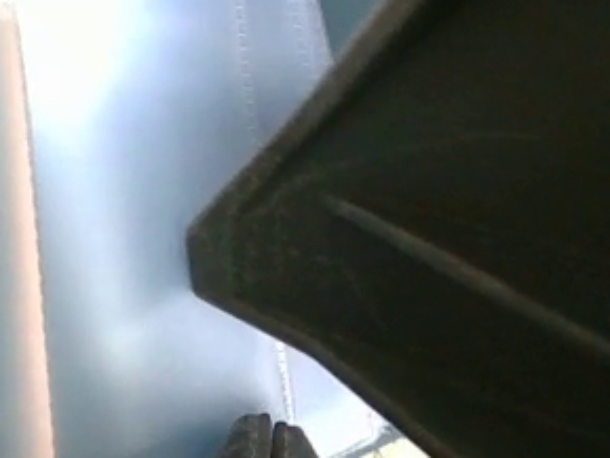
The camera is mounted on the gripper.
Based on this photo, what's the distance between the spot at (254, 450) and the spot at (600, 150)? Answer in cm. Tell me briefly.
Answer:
Approximately 6.8 centimeters.
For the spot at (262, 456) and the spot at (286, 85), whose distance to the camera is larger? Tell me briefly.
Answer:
It would be the spot at (286, 85).
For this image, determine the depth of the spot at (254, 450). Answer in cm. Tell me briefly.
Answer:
The spot at (254, 450) sits about 12.0 centimeters away.
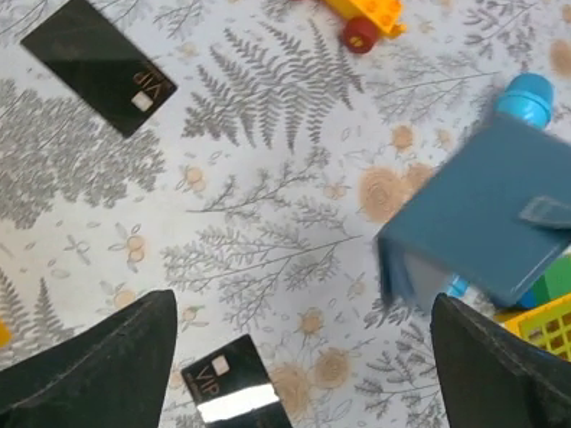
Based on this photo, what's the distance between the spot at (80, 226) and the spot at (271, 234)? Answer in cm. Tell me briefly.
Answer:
Approximately 12.9 centimeters.
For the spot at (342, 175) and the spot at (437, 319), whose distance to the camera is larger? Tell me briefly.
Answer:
It would be the spot at (342, 175).
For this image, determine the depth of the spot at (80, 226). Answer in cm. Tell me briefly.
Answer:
The spot at (80, 226) sits about 35.4 centimeters away.
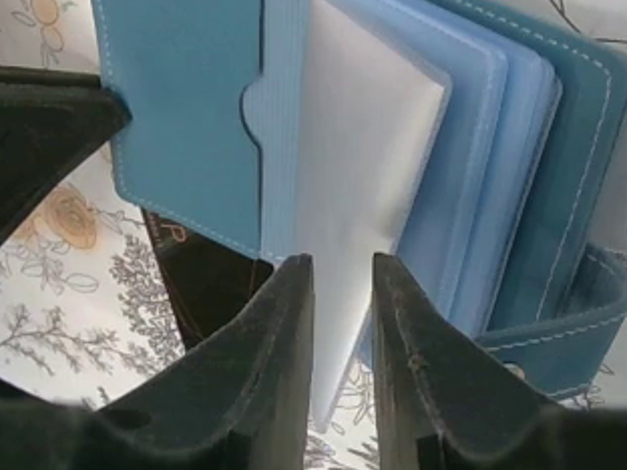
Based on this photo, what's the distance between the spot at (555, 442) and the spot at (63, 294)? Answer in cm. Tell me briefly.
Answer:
Approximately 31.9 centimeters.
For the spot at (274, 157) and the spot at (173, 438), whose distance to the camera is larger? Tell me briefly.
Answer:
It would be the spot at (274, 157).
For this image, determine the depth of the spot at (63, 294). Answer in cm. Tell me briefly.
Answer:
The spot at (63, 294) sits about 33.2 centimeters away.
